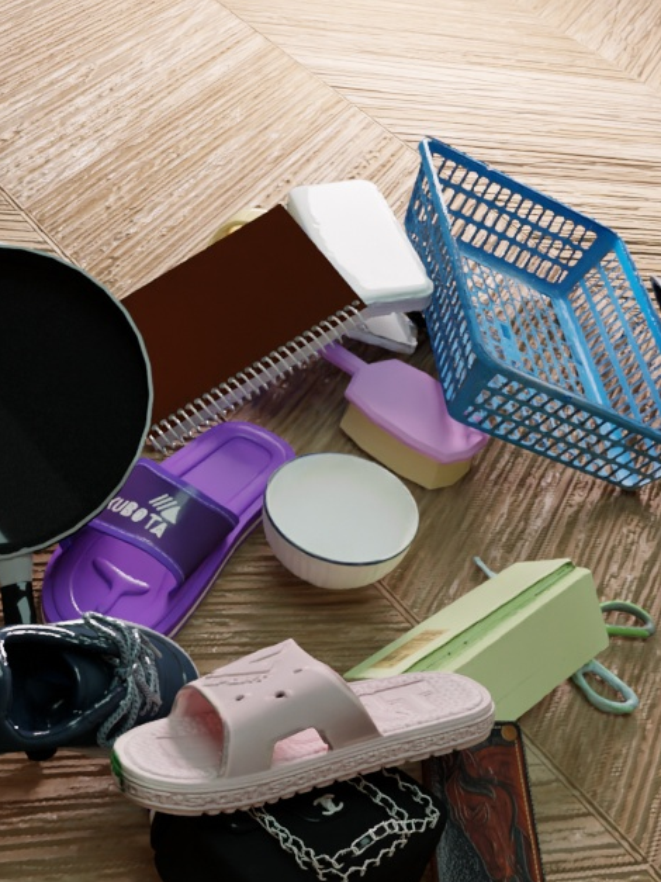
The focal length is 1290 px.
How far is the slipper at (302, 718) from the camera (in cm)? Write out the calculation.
Edge pixels: (118, 786), (481, 684)
Actual span parallel to the image plane ~ 21.7 cm
Span in the image = sqrt((481 - 118)**2 + (786 - 684)**2) = 377 px
Distance from the camera = focal length * actual span / span in the image = 1290 * 21.7 / 377 = 74.3 cm
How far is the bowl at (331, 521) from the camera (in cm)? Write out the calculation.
Edge pixels: (262, 521), (419, 521)
Actual span parallel to the image plane ~ 11.9 cm
Span in the image = 419 - 262 = 157 px
Distance from the camera = focal length * actual span / span in the image = 1290 * 11.9 / 157 = 97.8 cm
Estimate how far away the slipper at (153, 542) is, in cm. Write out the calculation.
Edge pixels: (43, 617), (292, 449)
Actual span parallel to the image plane ~ 22.1 cm
Span in the image = sqrt((292 - 43)**2 + (617 - 449)**2) = 300 px
Distance from the camera = focal length * actual span / span in the image = 1290 * 22.1 / 300 = 95.0 cm
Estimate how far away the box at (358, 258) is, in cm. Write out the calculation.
Edge pixels: (328, 182), (410, 352)
Actual span parallel to the image plane ~ 17.4 cm
Span in the image = sqrt((410 - 328)**2 + (352 - 182)**2) = 189 px
Distance from the camera = focal length * actual span / span in the image = 1290 * 17.4 / 189 = 118.8 cm
